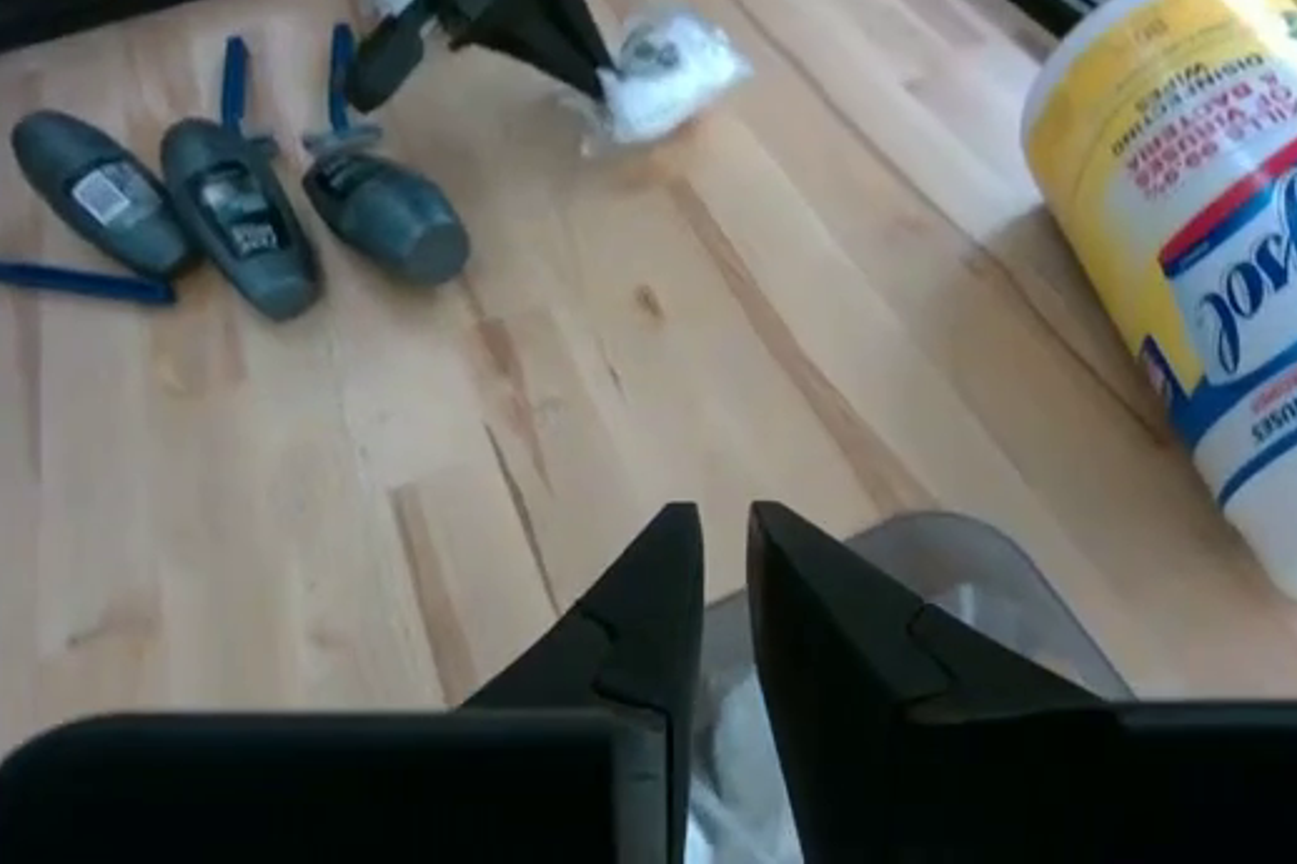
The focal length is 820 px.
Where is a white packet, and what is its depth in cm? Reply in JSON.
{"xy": [682, 63], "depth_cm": 40.6}
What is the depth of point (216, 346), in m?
0.361
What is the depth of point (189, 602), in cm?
29.5
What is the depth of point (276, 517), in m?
0.311
